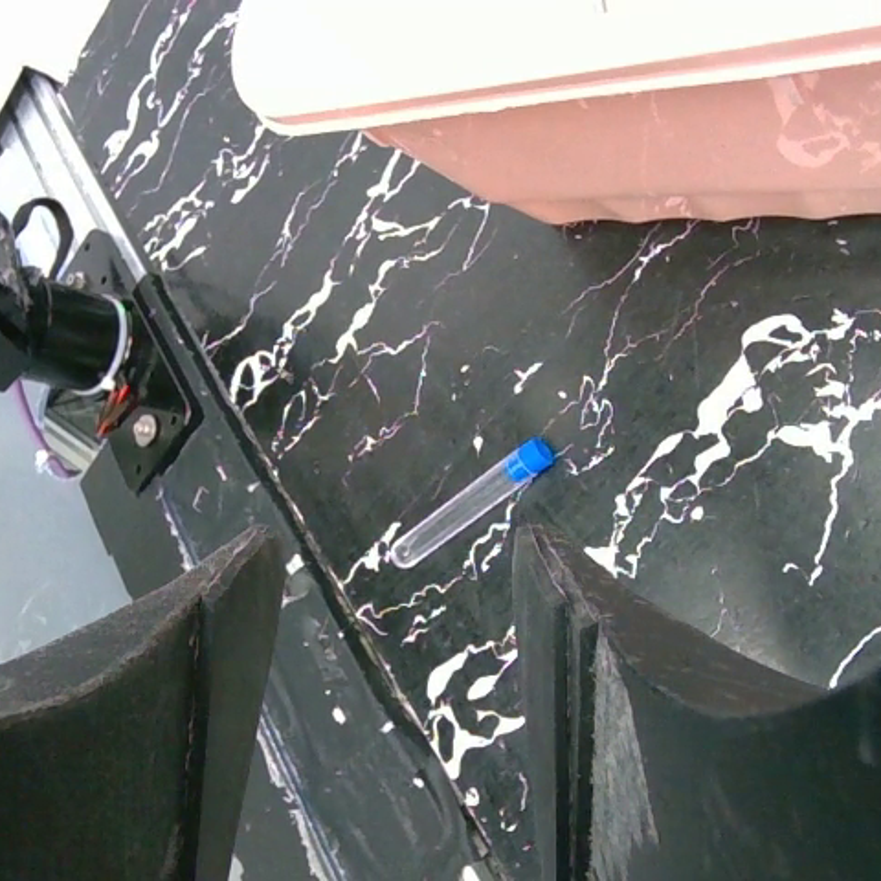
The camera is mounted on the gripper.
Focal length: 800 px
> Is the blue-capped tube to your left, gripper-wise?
no
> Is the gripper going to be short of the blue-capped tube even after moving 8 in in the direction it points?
no
